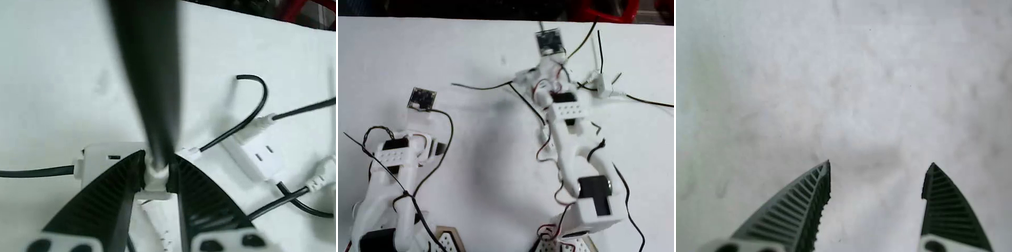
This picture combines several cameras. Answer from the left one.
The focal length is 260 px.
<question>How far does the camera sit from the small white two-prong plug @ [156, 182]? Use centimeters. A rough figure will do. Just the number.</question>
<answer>13</answer>
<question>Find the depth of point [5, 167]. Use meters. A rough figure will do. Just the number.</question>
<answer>0.21</answer>
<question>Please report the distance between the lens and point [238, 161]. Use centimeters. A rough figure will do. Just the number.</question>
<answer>22</answer>
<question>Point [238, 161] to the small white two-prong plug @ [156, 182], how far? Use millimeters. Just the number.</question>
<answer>114</answer>
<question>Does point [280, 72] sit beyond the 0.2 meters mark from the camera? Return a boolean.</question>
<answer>True</answer>
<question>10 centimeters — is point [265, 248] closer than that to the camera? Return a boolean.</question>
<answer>True</answer>
